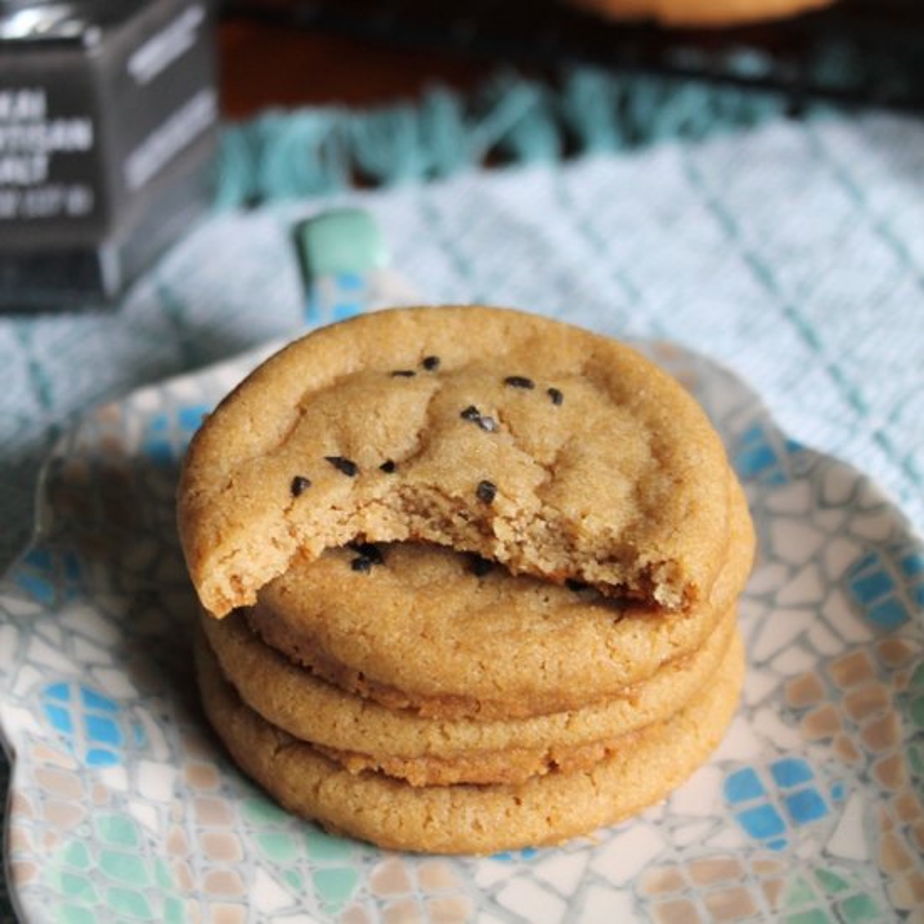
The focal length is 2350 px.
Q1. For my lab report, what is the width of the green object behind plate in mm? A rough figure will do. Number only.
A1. 15

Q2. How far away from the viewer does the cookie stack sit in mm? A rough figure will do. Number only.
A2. 322

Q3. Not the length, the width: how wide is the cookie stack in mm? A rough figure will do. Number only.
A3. 80

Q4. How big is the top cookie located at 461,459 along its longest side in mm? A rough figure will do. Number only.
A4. 74

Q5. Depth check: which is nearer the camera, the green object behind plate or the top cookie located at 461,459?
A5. top cookie

